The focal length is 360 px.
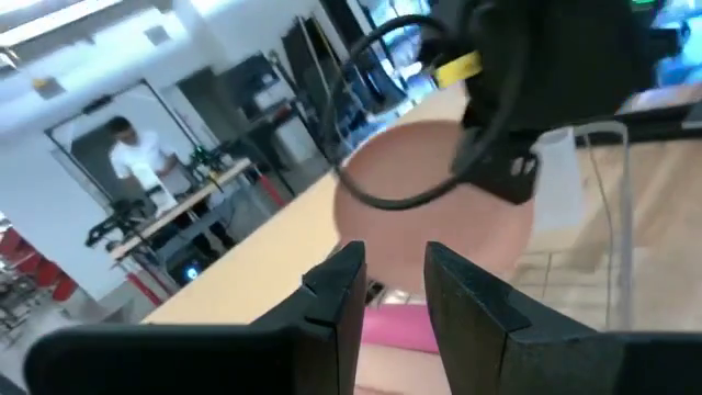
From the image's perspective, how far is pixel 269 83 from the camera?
3.19 metres

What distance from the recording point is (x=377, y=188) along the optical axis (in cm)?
36.8

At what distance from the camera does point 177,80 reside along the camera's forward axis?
3.45 m

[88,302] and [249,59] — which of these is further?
[88,302]

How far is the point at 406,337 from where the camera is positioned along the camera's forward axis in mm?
252

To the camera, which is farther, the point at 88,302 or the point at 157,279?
the point at 88,302

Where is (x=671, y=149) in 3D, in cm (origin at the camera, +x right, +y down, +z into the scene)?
(44.2, -7.1, 48.9)

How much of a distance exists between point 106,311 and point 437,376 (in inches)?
197.37

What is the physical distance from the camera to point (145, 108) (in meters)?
3.20

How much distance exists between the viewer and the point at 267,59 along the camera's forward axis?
10.113 ft

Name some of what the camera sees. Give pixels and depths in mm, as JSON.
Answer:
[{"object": "person", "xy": [131, 154], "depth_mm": 2627}]

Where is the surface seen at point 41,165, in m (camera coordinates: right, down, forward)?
(-2.940, -0.334, 3.296)

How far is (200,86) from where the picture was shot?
3431 mm

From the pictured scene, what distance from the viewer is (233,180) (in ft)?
10.26

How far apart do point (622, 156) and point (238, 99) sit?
9.957 feet

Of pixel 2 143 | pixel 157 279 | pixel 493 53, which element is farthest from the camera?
pixel 2 143

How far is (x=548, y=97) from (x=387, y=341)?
0.19 meters

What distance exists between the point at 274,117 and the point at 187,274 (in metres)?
1.55
